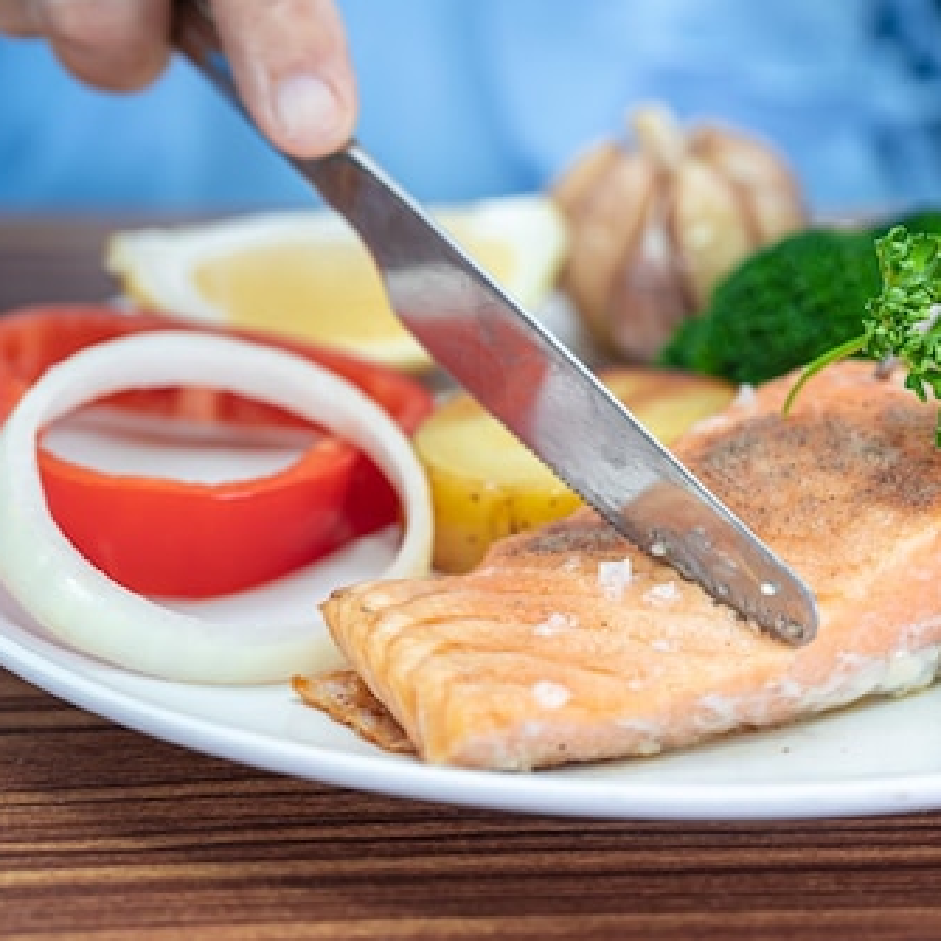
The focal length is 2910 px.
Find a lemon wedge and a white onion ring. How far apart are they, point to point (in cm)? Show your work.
Lemon wedge: pixel (327, 273), depth ≈ 63.5 cm
White onion ring: pixel (124, 608), depth ≈ 45.4 cm
Offset across the image ≈ 5.7 cm
Depth offset = 63.5 - 45.4 = 18.1 cm
Straight-line distance = √(offset across the image² + depth offset²) = √(5.7² + 18.1²) = 19.0 cm
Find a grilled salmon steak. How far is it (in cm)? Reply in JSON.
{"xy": [841, 532], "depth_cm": 46.7}
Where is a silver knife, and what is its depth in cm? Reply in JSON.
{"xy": [535, 377], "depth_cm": 47.7}
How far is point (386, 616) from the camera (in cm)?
44.7
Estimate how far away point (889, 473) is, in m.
0.482
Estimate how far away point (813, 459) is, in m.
0.488
